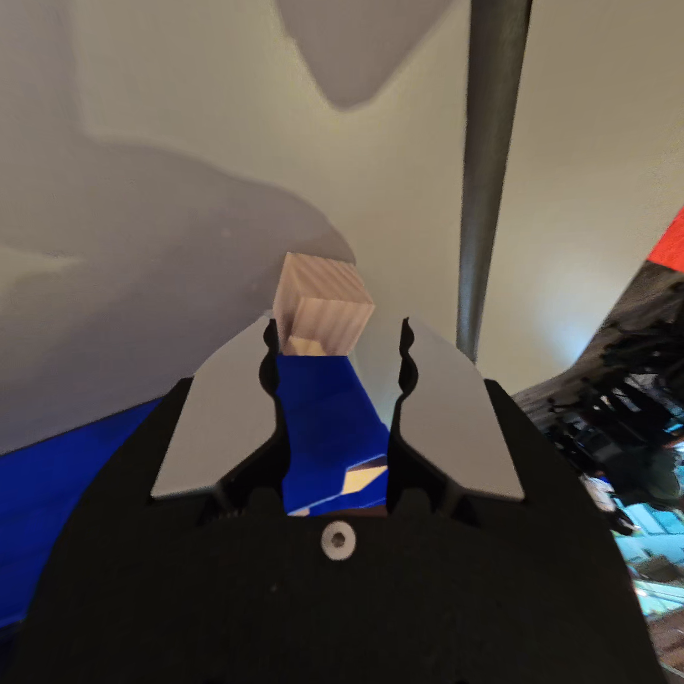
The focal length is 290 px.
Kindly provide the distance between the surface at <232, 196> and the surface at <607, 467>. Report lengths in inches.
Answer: Approximately 146.8 in.
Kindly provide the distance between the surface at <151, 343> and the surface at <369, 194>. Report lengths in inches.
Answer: Approximately 5.7 in.
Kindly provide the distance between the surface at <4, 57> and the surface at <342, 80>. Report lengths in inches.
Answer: Approximately 3.9 in.
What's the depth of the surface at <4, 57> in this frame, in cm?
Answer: 7.9 cm, roughly.
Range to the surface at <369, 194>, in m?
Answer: I'd say 0.139 m.
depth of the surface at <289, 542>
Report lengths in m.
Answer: Approximately 0.049 m.
